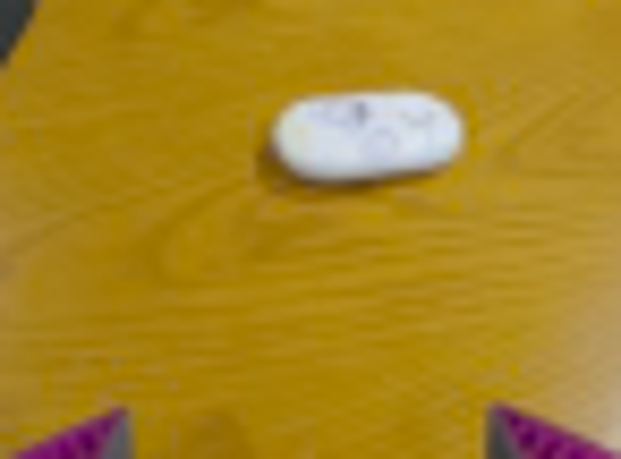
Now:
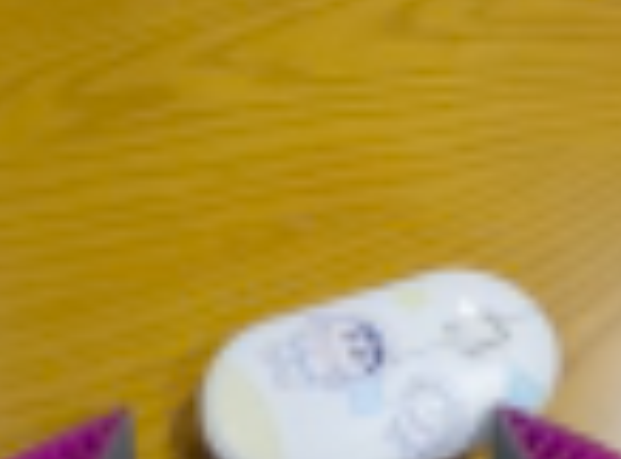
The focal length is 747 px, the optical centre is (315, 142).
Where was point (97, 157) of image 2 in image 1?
[211, 35]
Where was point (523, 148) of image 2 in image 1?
[451, 38]
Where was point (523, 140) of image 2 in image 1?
[452, 34]
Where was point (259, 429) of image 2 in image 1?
[294, 140]
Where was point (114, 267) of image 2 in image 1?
[222, 85]
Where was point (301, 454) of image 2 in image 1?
[313, 151]
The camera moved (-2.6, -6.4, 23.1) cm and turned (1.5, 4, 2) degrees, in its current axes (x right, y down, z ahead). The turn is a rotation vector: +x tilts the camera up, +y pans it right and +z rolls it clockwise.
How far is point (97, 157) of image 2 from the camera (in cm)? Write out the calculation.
Same point in image 1: (211, 35)
Lens distortion: too large to triangulate
Depth by eye: about 28.7 cm
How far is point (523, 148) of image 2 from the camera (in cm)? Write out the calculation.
Same point in image 1: (451, 38)
Lens distortion: small
Without the rotation = (451, 38) rotated by (-1.5, -4, -2) degrees = (394, 55)
Parallax in x = 394 - 523 = -129 px
Pixels from centre = 394 - 315 = 79 px
Depth = (focal length * move right - pixels from centre * move ahead) / parallax = (747 * (-2.6) - 79 * 23.1) / (-129) = (-1942.2 - 1824.9) / (-129) = -3767.1 / (-129) = 29.2 cm
